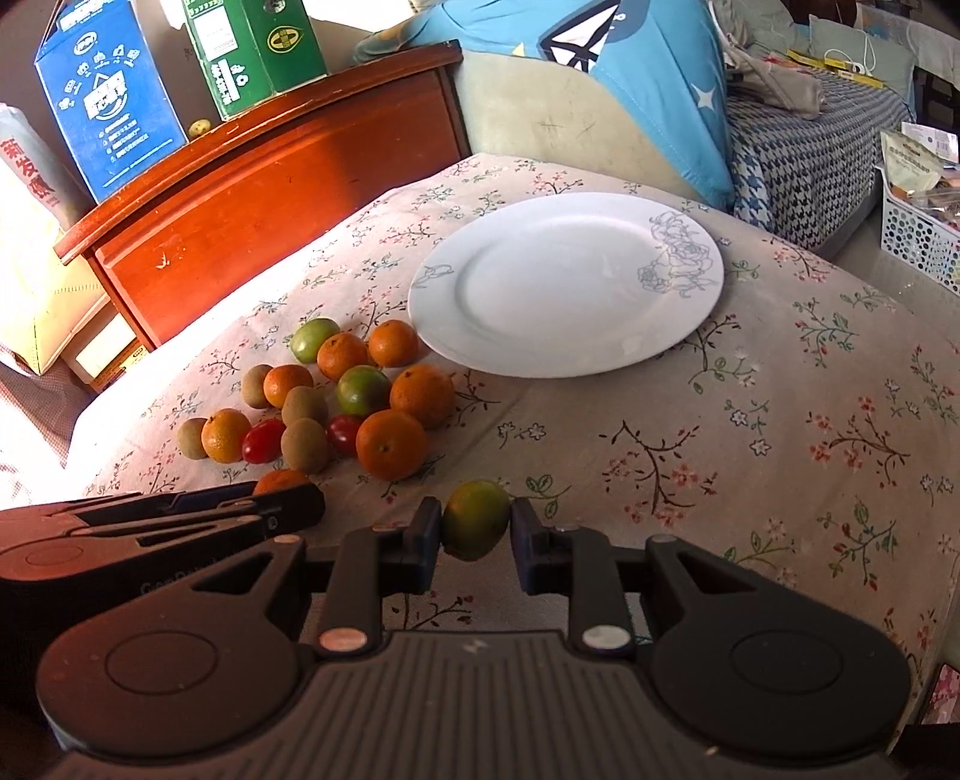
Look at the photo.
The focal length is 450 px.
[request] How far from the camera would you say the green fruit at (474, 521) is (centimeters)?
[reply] 12.7
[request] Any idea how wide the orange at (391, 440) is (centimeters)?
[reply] 3.3
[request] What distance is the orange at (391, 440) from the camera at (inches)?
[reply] 7.6
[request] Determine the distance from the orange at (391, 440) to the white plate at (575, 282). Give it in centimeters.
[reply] 15.5
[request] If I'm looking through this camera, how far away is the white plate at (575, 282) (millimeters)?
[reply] 269
